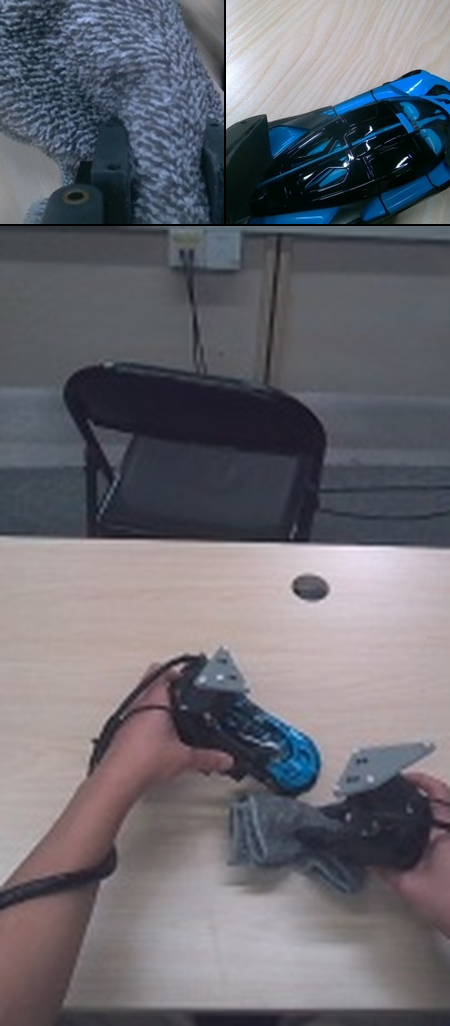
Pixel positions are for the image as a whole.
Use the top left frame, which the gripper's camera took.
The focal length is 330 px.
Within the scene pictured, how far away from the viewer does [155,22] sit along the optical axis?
88mm

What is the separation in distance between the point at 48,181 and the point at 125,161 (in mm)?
63

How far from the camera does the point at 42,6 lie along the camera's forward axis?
3.37 inches

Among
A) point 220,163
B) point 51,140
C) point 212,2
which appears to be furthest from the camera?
point 212,2

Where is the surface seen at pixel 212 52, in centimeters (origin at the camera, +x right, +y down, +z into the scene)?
(4.5, -2.6, 14.8)

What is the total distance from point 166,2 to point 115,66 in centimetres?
2.5

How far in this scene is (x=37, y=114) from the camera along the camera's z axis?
0.302ft

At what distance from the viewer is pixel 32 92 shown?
0.091m

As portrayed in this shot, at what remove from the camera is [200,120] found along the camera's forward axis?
8.6cm

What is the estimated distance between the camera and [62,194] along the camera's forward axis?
7.0 centimetres

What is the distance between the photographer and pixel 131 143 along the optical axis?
8.3cm

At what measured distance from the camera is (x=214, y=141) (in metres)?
0.082

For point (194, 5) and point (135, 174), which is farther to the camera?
point (194, 5)

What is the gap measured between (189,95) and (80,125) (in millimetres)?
31

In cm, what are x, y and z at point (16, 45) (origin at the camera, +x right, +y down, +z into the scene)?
(-2.5, -1.7, 8.8)

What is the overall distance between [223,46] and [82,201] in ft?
0.360

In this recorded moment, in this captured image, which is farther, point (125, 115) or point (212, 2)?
point (212, 2)
